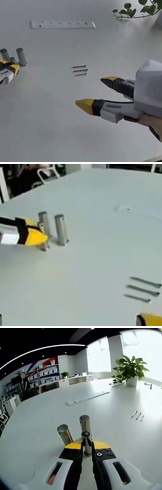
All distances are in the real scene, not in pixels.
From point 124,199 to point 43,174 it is 224cm.
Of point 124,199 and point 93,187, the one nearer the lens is point 124,199.
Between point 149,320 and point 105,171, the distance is 101cm.
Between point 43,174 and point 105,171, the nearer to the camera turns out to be point 105,171.
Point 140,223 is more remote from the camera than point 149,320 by 34cm.
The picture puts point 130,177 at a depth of 83cm.
